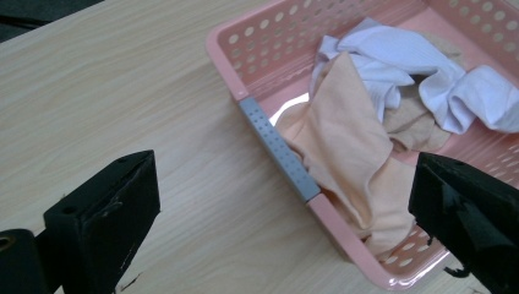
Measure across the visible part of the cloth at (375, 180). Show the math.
Real span ≈ 13.0 cm
Endpoints: (315, 94), (409, 228)
Span in the image = √((409 − 315)² + (228 − 94)²) = 164 px
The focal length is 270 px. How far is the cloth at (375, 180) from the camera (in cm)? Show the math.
Distance from the camera = focal length × real span ÷ span in the image = 270 × 13.0 ÷ 164 = 21.4 cm
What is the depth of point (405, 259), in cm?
15.9
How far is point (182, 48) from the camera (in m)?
0.301
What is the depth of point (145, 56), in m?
0.296
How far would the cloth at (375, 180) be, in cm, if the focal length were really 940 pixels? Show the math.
Distance from the camera = focal length × real span ÷ span in the image = 940 × 13.0 ÷ 164 = 74.5 cm
